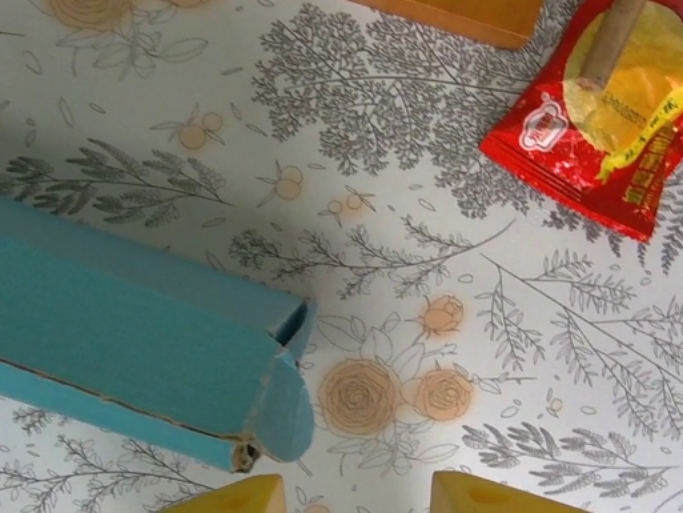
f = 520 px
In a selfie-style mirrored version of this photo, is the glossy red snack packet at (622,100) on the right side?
no
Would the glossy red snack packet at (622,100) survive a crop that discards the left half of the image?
yes
